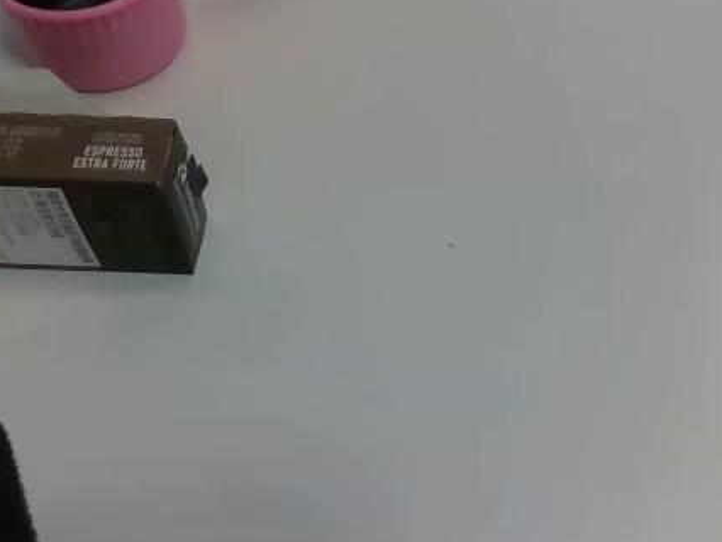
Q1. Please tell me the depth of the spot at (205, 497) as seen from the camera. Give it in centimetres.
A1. approximately 39.1 centimetres

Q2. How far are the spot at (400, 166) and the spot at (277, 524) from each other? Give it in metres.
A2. approximately 0.180 metres

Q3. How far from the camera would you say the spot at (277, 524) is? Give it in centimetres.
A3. approximately 38.4 centimetres

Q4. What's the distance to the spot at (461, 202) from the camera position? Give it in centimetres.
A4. approximately 47.0 centimetres

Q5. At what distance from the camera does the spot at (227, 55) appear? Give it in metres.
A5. approximately 0.531 metres

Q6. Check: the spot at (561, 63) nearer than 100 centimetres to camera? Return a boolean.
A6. true

